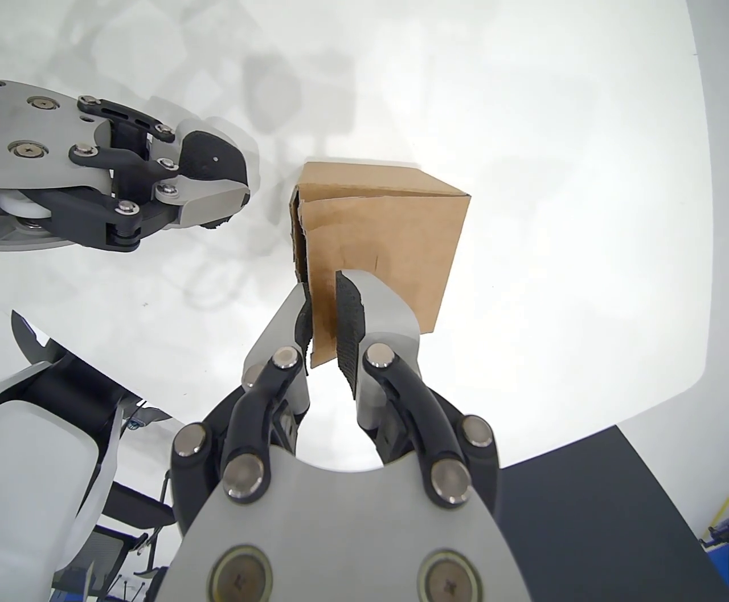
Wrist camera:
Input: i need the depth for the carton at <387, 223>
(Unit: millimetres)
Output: 124
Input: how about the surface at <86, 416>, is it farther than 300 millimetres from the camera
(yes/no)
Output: Yes.
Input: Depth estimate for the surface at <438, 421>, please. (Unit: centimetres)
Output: 6.9
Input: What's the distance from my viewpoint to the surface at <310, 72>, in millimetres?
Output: 162
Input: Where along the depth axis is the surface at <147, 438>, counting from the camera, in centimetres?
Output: 141.8
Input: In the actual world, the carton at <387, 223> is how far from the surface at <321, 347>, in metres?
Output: 0.070
